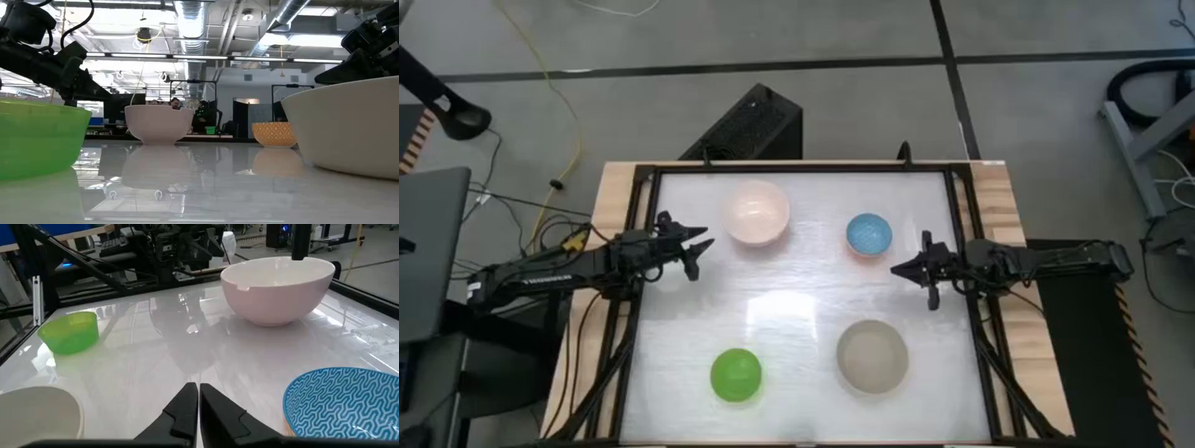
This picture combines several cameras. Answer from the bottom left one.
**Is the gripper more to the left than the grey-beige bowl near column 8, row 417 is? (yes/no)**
No

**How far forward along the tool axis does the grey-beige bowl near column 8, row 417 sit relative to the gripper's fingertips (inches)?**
5.0

